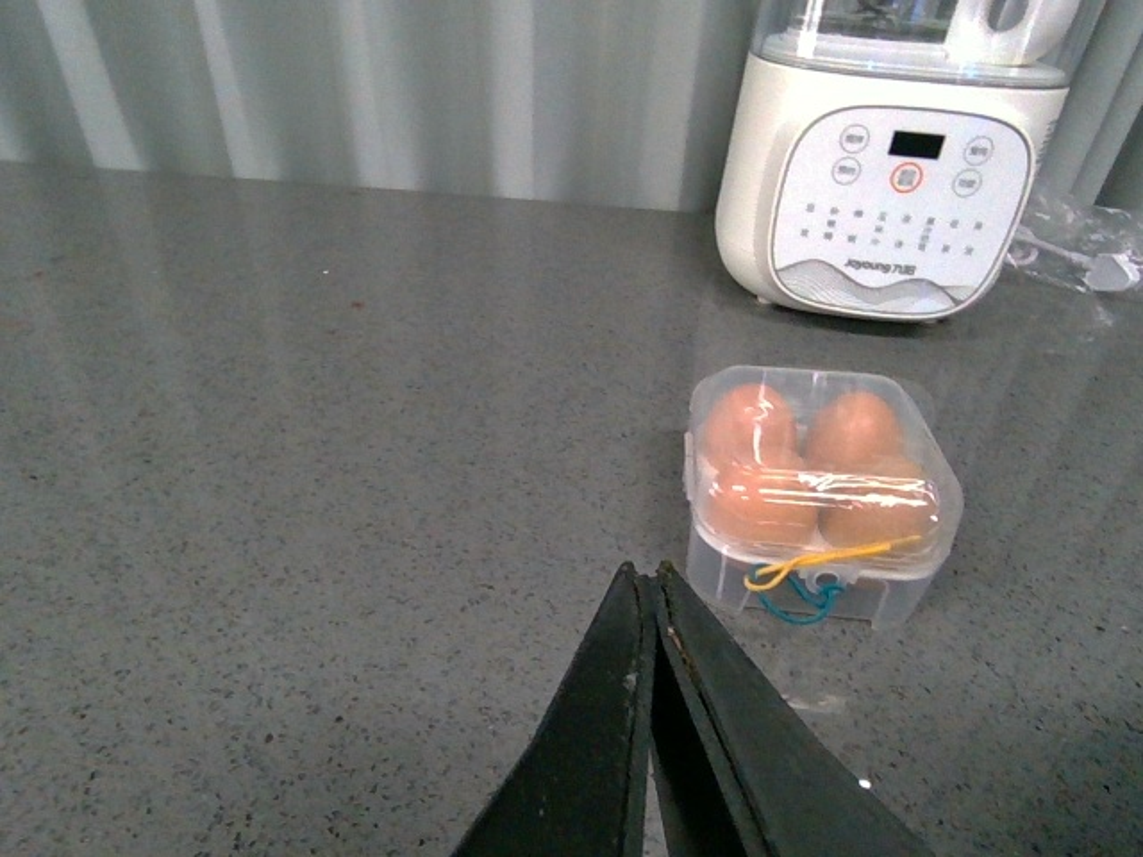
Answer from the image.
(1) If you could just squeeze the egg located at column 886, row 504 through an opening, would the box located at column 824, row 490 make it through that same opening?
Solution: No
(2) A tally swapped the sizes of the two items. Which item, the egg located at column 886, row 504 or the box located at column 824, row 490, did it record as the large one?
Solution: The egg
